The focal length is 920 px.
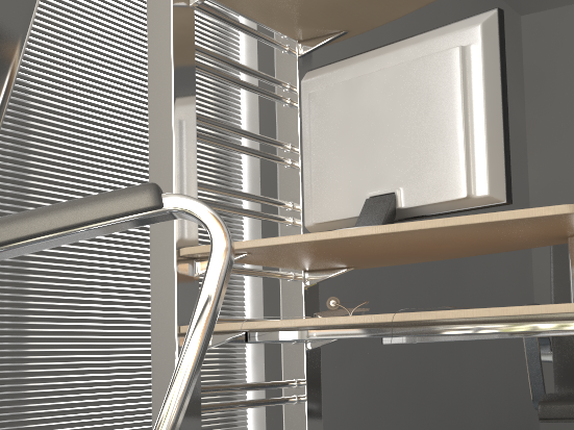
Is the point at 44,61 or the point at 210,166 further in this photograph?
the point at 210,166

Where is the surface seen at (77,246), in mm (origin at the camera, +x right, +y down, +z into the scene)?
(-651, 100, 2937)

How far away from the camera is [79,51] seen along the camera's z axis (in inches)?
120

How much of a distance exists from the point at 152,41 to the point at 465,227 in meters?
0.83

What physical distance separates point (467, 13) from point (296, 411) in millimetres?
3920

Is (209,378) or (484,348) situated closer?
(209,378)

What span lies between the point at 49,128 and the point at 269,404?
1.23m

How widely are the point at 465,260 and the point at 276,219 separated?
124 inches

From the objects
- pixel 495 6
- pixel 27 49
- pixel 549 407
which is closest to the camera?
pixel 549 407

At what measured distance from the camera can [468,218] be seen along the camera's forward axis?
1.54m

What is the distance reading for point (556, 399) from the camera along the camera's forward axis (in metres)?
2.24

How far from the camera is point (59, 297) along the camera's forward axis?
286 centimetres

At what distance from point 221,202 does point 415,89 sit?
5.96ft

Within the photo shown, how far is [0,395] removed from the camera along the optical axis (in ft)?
8.65

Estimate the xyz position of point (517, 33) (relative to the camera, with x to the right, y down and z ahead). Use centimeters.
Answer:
(158, -124, 634)

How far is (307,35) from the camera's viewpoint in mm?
2341

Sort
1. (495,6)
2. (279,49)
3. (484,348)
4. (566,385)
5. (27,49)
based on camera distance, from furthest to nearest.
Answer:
1. (495,6)
2. (484,348)
3. (27,49)
4. (566,385)
5. (279,49)

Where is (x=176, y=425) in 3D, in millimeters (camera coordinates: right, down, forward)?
(-80, 152, 663)

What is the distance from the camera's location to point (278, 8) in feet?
7.10

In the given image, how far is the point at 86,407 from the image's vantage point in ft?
9.49

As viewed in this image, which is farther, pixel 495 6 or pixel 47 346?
pixel 495 6

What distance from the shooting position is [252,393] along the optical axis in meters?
3.57

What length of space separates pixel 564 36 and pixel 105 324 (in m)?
4.36
